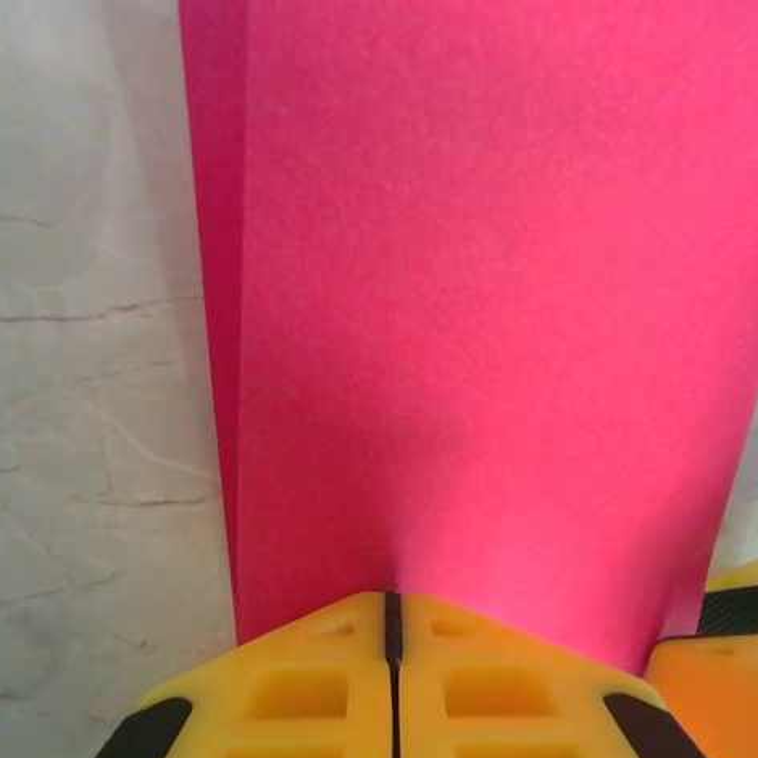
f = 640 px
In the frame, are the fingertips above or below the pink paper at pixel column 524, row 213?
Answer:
Below.
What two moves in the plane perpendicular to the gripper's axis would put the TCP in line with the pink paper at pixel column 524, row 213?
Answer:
Right: 18 millimetres, up: 56 millimetres.
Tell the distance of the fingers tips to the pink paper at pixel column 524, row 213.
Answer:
Approximately 62 millimetres.
